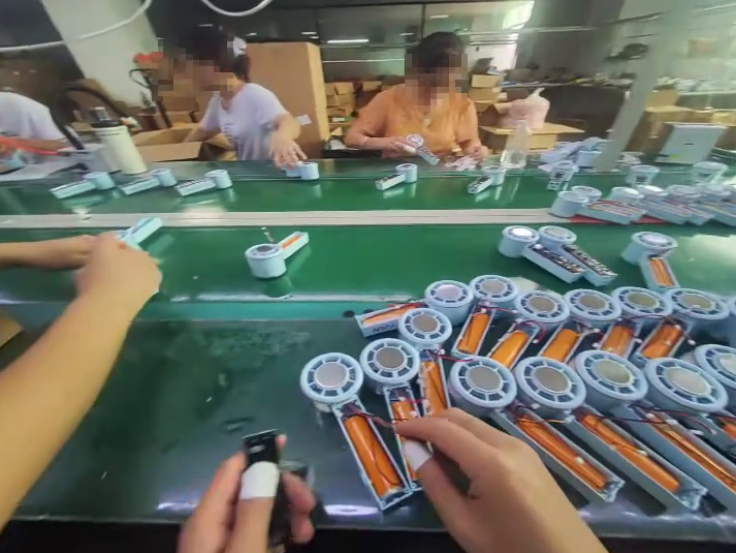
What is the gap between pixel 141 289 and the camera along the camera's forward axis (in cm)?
41.2

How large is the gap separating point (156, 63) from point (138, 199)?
19.086ft

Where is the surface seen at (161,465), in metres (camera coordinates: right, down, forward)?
(-0.186, 0.222, 0.323)

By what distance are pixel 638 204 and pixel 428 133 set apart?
2.602 ft

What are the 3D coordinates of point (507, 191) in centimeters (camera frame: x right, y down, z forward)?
(50.8, -41.1, 114.2)

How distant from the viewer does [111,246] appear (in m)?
0.42

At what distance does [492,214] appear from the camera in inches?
30.88

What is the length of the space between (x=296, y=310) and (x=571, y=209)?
0.65 metres

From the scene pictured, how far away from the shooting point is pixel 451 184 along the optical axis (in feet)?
5.51

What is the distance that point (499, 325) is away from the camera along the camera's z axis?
42.4 cm

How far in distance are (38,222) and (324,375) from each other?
0.95m

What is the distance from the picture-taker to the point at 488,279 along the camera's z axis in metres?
0.44

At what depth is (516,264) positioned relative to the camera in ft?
2.12

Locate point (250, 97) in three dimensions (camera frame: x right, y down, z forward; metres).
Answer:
(-0.460, -0.927, 1.182)

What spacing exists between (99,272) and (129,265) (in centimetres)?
3.9

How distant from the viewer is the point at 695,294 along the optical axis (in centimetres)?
40.9

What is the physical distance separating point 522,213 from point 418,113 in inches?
29.41

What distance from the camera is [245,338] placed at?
1.449 feet
